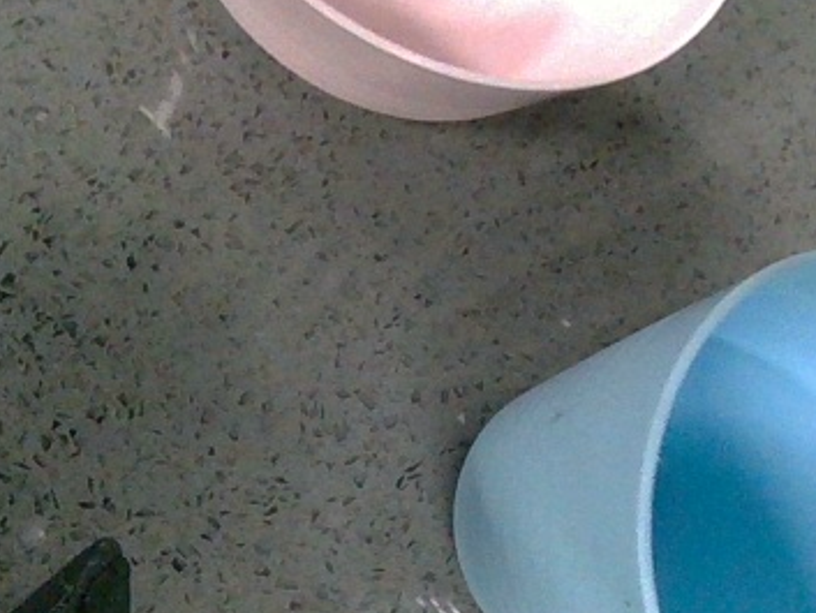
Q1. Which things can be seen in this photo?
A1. A blue cup, a pink bowl or cup, a speckled surface and a dark gripper tip are in view.

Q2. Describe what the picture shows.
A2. Seen from above, two open containers, one pink and one blue, sit on a grey speckled surface, with a dark pointed tip poking in at a corner.

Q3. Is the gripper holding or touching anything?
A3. No, the visible gripper tip does not appear to be holding or touching any object.

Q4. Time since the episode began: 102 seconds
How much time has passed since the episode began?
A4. 102 seconds

Q5. The blue cup at pixel column 800, row 528 right of the gripper? True or false?
A5. true

Q6. How far away from the viewer does the blue cup at pixel column 800, row 528 sit? Roughly is fine.
A6. ~16 cm

